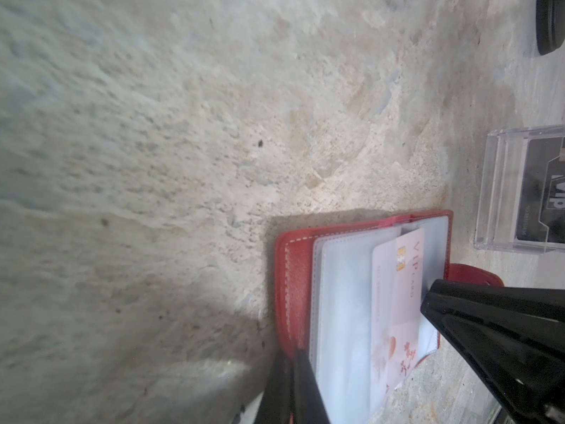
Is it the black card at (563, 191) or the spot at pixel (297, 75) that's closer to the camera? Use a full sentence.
The black card at (563, 191) and the spot at pixel (297, 75) differ in depth, and the closer of them is the spot at pixel (297, 75).
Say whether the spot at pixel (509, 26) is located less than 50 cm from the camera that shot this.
Yes
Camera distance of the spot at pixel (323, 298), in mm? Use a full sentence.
Along the camera's viewing axis, the spot at pixel (323, 298) is 97 mm out.
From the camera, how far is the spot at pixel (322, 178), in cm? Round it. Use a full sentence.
The estimated depth of the spot at pixel (322, 178) from the camera is 10 cm.
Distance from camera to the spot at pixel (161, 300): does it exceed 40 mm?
Yes
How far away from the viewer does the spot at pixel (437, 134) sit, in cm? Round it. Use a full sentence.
The camera sees the spot at pixel (437, 134) at a depth of 16 cm.
